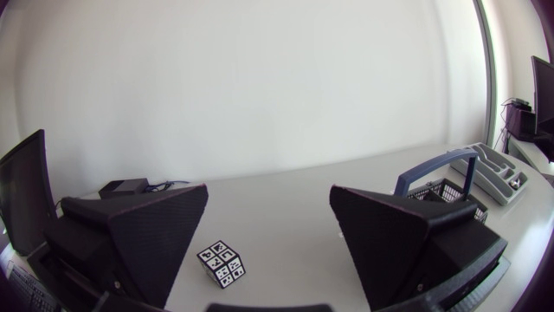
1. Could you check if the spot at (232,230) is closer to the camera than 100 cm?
yes
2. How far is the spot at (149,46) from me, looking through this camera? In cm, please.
60.1 cm
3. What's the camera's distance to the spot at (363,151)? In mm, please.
753 mm
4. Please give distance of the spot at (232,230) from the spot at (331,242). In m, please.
0.245 m
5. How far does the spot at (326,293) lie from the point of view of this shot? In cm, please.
25.1 cm
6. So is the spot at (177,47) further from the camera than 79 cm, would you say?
no
